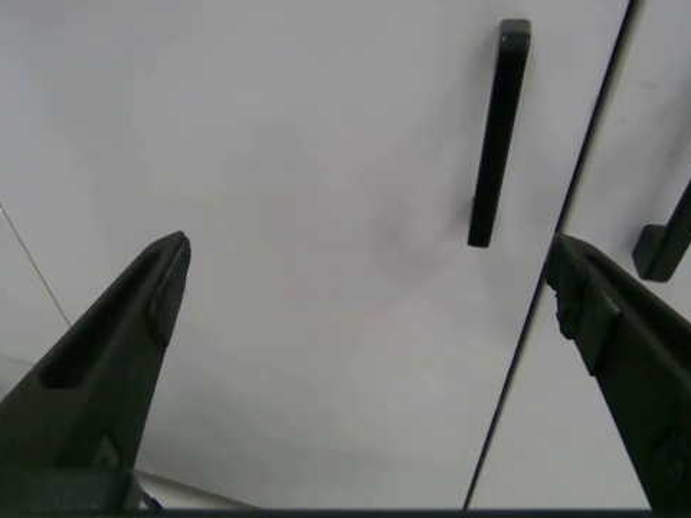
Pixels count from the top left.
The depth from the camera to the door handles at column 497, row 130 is 191 millimeters.
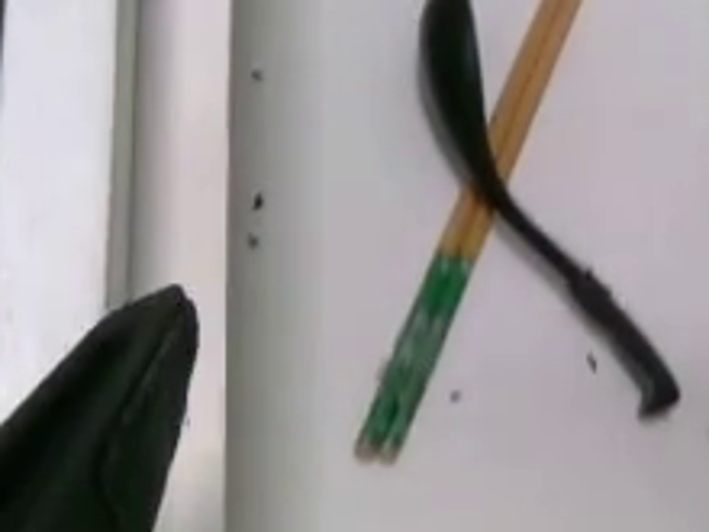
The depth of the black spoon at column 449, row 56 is 381 millimeters.
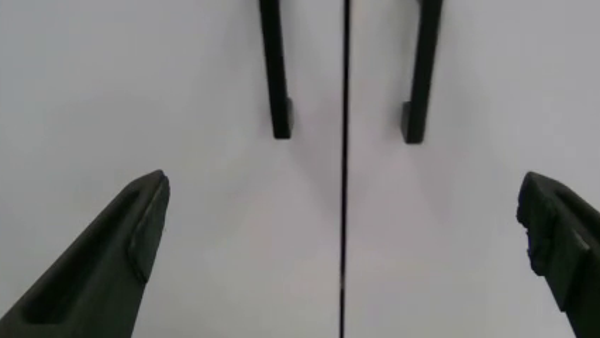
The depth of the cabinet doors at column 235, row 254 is 336 millimeters.
